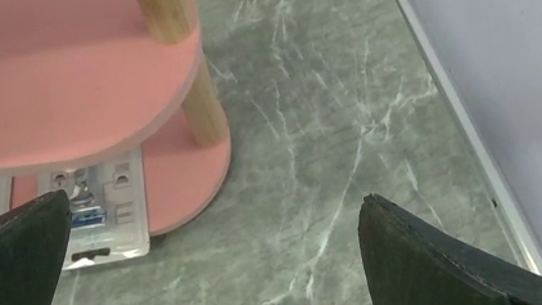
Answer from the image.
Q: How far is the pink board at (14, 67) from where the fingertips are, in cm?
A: Measured at the fingertips, my distance to the pink board at (14, 67) is 25.0 cm.
